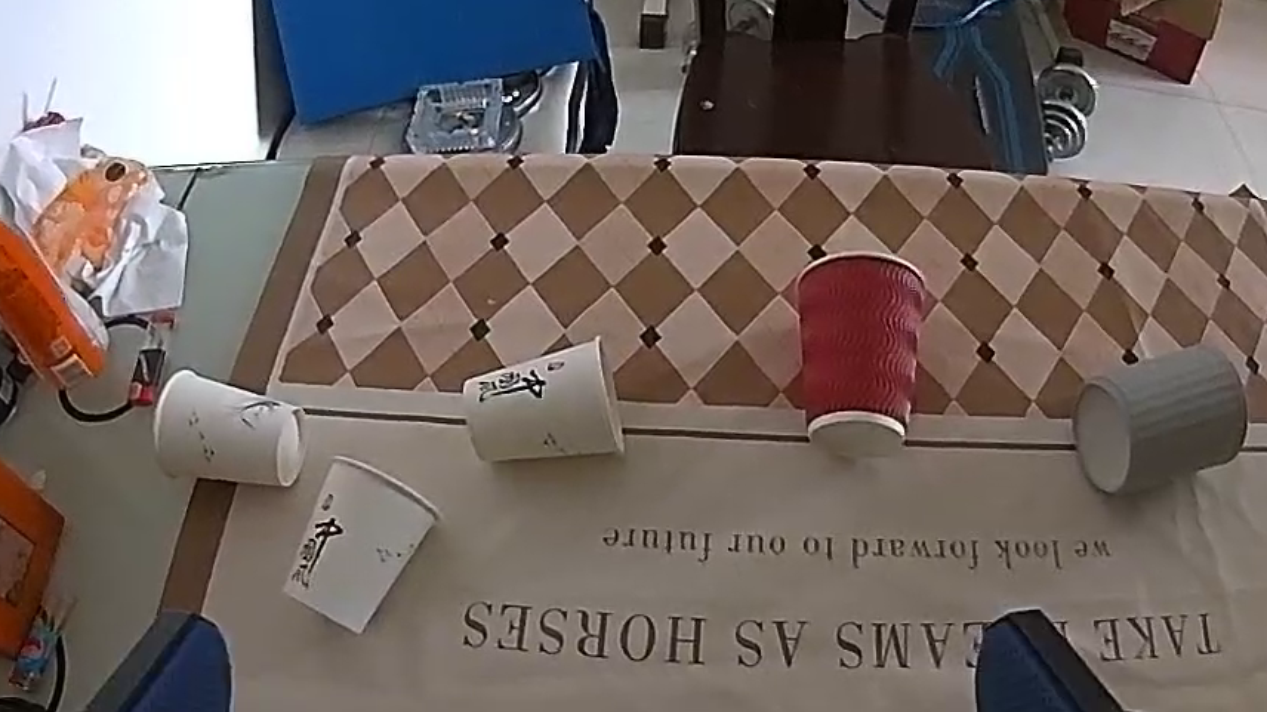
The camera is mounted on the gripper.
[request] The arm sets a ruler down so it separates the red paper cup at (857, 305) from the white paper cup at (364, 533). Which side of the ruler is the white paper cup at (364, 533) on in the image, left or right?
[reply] left
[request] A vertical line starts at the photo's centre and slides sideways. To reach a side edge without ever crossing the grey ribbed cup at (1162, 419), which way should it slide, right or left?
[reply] left
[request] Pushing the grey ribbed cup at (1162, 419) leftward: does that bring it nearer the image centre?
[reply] yes
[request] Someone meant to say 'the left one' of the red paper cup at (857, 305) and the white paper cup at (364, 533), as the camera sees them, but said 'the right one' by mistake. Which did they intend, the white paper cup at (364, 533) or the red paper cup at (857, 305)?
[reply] the white paper cup
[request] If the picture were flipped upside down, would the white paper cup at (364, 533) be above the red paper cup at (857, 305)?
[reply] yes
